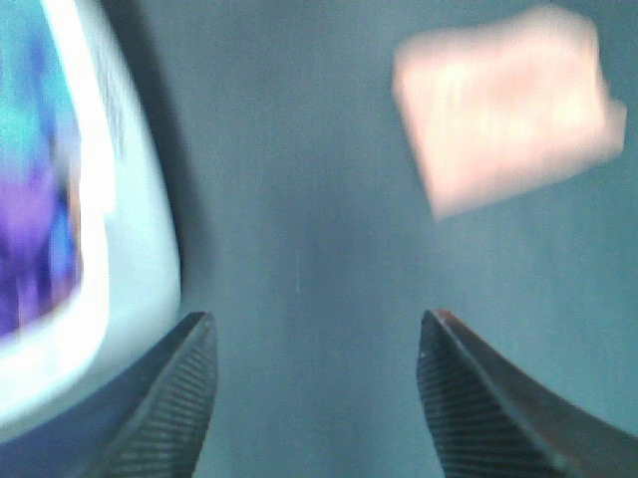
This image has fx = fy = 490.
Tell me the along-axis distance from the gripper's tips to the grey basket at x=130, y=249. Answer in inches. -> 7.2 in
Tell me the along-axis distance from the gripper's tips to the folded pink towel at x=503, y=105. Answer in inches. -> 14.2 in
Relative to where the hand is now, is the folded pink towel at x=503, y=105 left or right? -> right
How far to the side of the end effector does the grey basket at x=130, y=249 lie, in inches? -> left: 4.5 in
